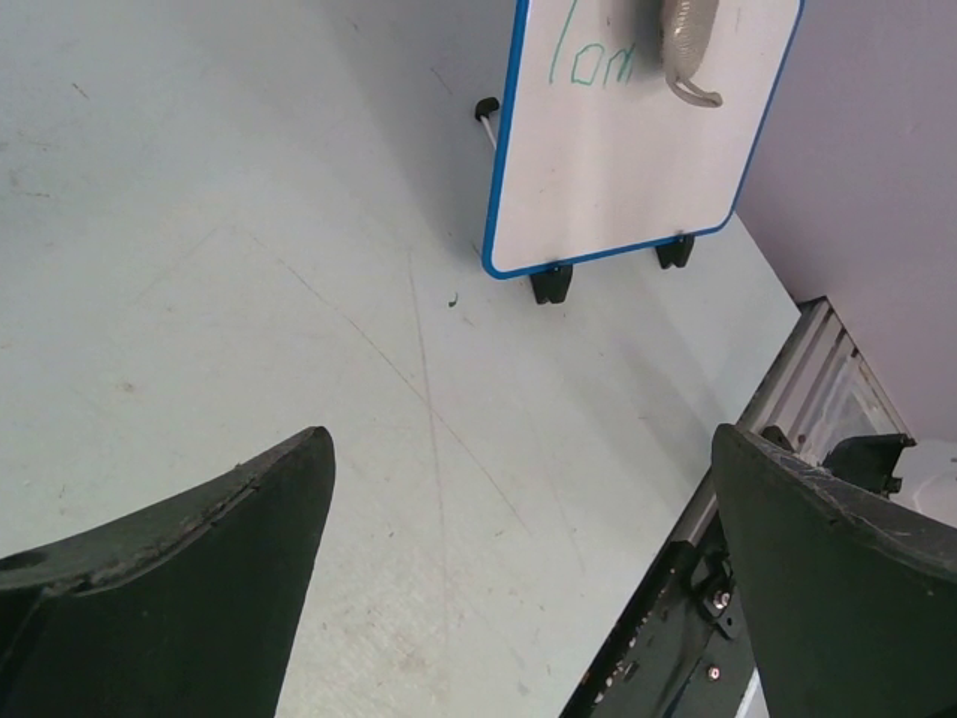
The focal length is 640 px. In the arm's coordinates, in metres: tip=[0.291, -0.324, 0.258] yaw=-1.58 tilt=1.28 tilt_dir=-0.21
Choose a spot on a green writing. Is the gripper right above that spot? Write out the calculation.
Green writing: at (594, 62)
Spot straight below the gripper: (264, 519)
Offset right in the image ~ 0.132 m
Offset up in the image ~ 0.277 m
Image right, in the arm's axes = (cos(yaw), sin(yaw)) = (cos(-1.58), sin(-1.58)) = (-0.009, -1.000)
Image up, in the arm's axes = (-sin(yaw), cos(yaw)) = (1.000, -0.009)
Move = offset right * image right + offset up * image up = 0.132 * (-0.009, -1.000) + 0.277 * (1.000, -0.009) = (0.276, -0.134) m
Goal = tip + move = (0.291, -0.324) + (0.276, -0.134) = (0.567, -0.458) m
Distance to move = sqrt(0.276**2 + (-0.134)**2) = 0.307 m
Lined up (within 0.02 m)? 0.307 >= 0.02, so no
